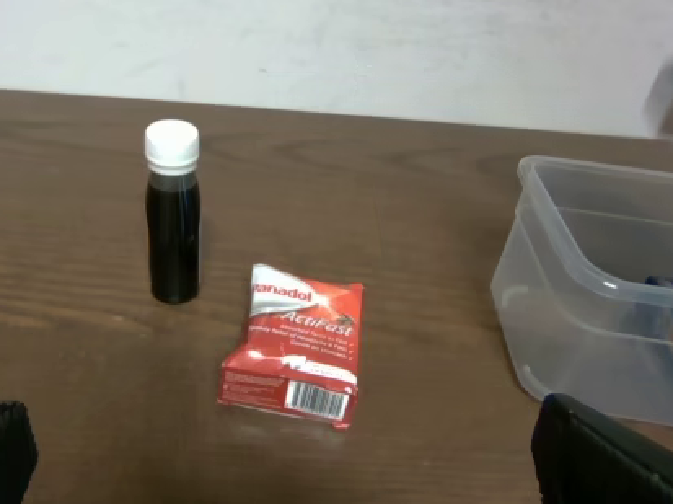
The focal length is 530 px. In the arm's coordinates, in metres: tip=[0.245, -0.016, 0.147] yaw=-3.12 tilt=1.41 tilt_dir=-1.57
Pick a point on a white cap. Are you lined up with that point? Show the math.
White cap: at (171, 145)
Going straight down, the gripper lands: below the image
Error right in the image: about -0.048 m
Error up in the image: about 0.204 m
Image right, in the arm's axes = (cos(yaw), sin(yaw)) = (cos(-3.12), sin(-3.12)) = (-1.000, -0.022)
Image up, in the arm's axes = (-sin(yaw), cos(yaw)) = (0.022, -1.000)
Move = error right * image right + error up * image up = -0.048 * (-1.000, -0.022) + 0.204 * (0.022, -1.000) = (0.052, -0.203) m
New position = tip + move = (0.245, -0.016) + (0.052, -0.203) = (0.297, -0.219) m
Length of the move = sqrt(0.052^2 + (-0.203)^2) = 0.210 m
Lined up (within 0.02 m)? 0.210 >= 0.02, so no
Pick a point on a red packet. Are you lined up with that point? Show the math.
Red packet: at (294, 362)
Going straight down, the gripper lands: below the image
Error right in the image: about 0.027 m
Error up in the image: about 0.122 m
Image right, in the arm's axes = (cos(yaw), sin(yaw)) = (cos(-3.12), sin(-3.12)) = (-1.000, -0.022)
Image up, in the arm's axes = (-sin(yaw), cos(yaw)) = (0.022, -1.000)
Move = error right * image right + error up * image up = 0.027 * (-1.000, -0.022) + 0.122 * (0.022, -1.000) = (-0.024, -0.123) m
New position = tip + move = (0.245, -0.016) + (-0.024, -0.123) = (0.221, -0.139) m
Length of the move = sqrt((-0.024)^2 + (-0.123)^2) = 0.125 m
Lined up (within 0.02 m)? 0.125 >= 0.02, so no
